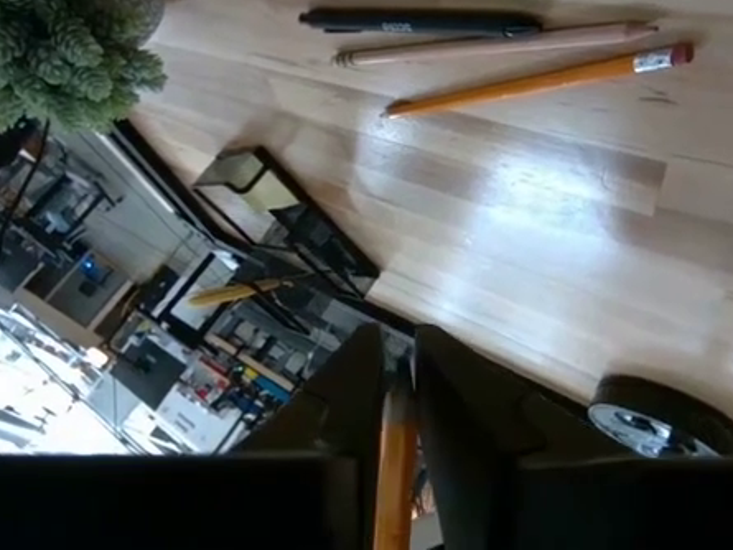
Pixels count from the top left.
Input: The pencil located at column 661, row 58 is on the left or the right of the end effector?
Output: right
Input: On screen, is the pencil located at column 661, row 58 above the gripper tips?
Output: yes
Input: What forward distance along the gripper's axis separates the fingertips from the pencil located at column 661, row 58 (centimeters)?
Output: 11.6 cm
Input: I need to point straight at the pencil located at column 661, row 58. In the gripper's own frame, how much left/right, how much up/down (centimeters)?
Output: right: 10.3 cm and up: 5.8 cm
